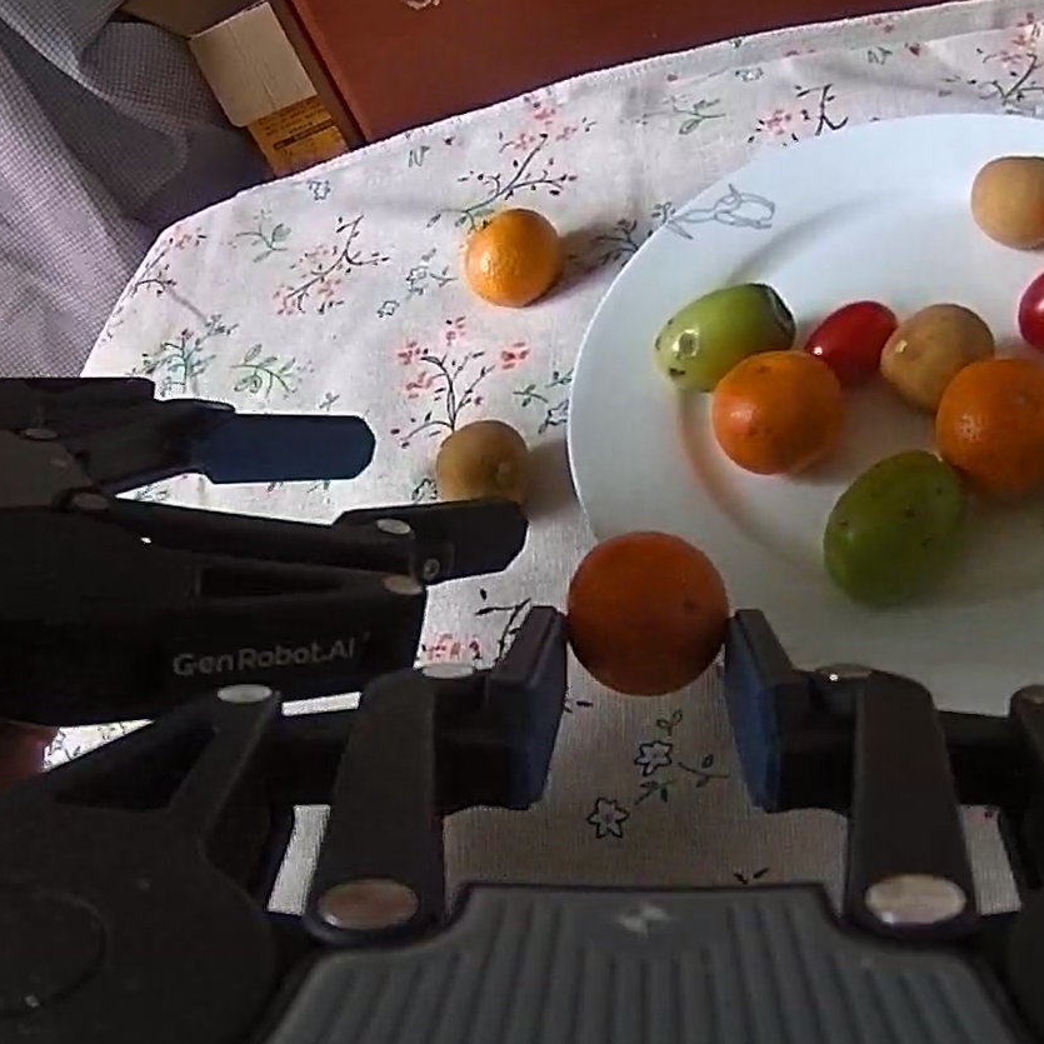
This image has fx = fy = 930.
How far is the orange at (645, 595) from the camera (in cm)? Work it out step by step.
Physical size ≈ 2.5 cm
Opposite edges: (638, 533), (657, 694)
Size in the image = √((657 − 638)² + (694 − 533)²) = 162 px
Depth = focal length × physical size / size in the image = 930 × 2.5 / 162 = 14.4 cm
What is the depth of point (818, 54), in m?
0.36
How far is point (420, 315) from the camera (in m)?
0.33
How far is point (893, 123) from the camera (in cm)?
29.7
